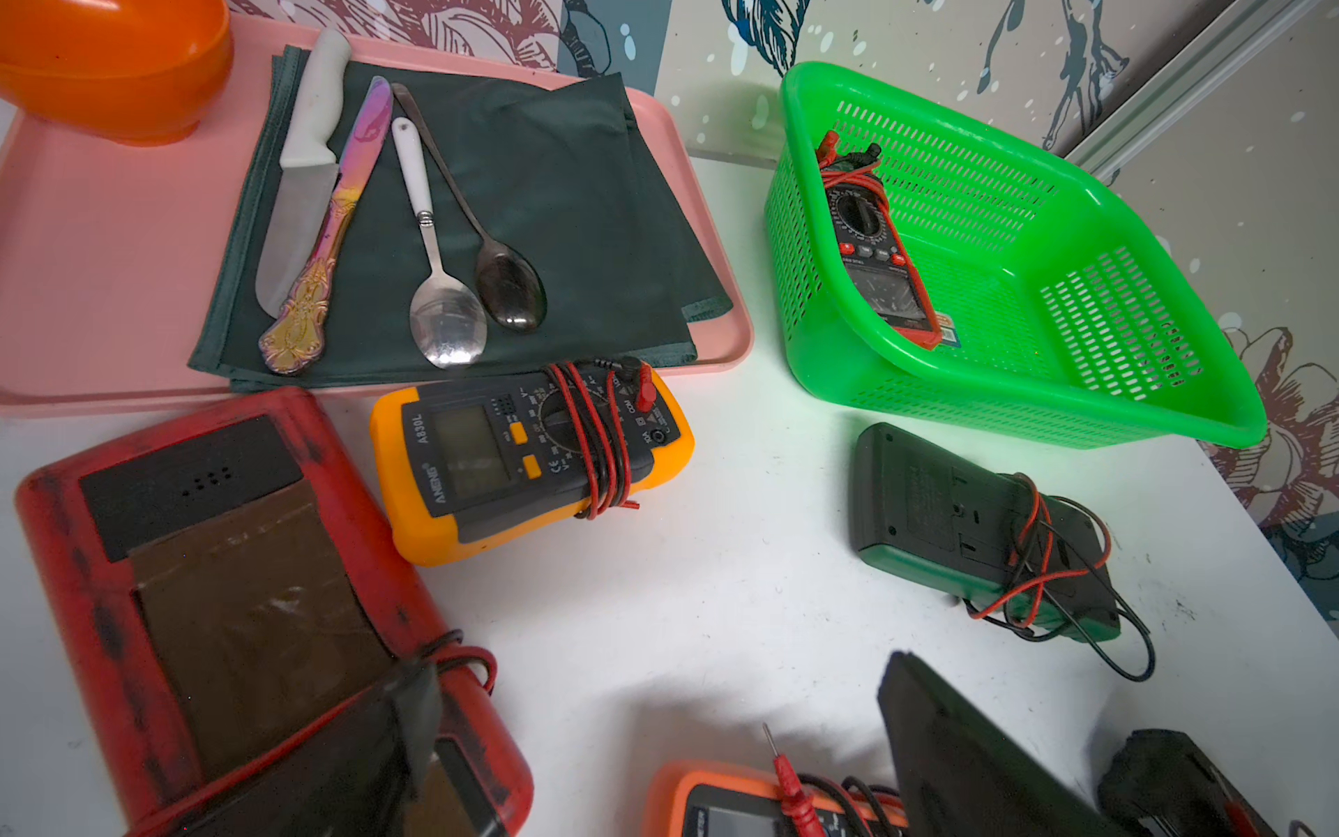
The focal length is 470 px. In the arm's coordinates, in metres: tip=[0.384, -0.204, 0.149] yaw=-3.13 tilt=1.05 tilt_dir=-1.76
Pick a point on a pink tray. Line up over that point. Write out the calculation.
Pink tray: pixel (114, 216)
Going straight down, the gripper lands at: (561, 696)
Offset right in the image ≈ -0.243 m
Offset up in the image ≈ 0.193 m
Image right, in the arm's axes = (cos(yaw), sin(yaw)) = (cos(-3.13), sin(-3.13)) = (-1.000, -0.012)
Image up, in the arm's axes = (-sin(yaw), cos(yaw)) = (0.012, -1.000)
Move = offset right × image right + offset up × image up = -0.243 × (-1.000, -0.012) + 0.193 × (0.012, -1.000) = (0.245, -0.190) m
Goal = tip + move = (0.384, -0.204) + (0.245, -0.190) = (0.629, -0.394) m
Distance to move = √(0.245² + (-0.190)²) = 0.310 m
Lined up before moving (within 0.02 m)? 0.310 ≥ 0.02, so no
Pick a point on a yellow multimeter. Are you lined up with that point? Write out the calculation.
Yellow multimeter: pixel (481, 463)
Going straight down, the gripper lands at: (561, 696)
Offset right in the image ≈ -0.048 m
Offset up in the image ≈ 0.077 m
Image right, in the arm's axes = (cos(yaw), sin(yaw)) = (cos(-3.13), sin(-3.13)) = (-1.000, -0.012)
Image up, in the arm's axes = (-sin(yaw), cos(yaw)) = (0.012, -1.000)
Move = offset right × image right + offset up × image up = -0.048 × (-1.000, -0.012) + 0.077 × (0.012, -1.000) = (0.049, -0.076) m
Goal = tip + move = (0.384, -0.204) + (0.049, -0.076) = (0.433, -0.280) m
Distance to move = √(0.049² + (-0.076)²) = 0.090 m
Lined up (within 0.02 m)? 0.090 ≥ 0.02, so no
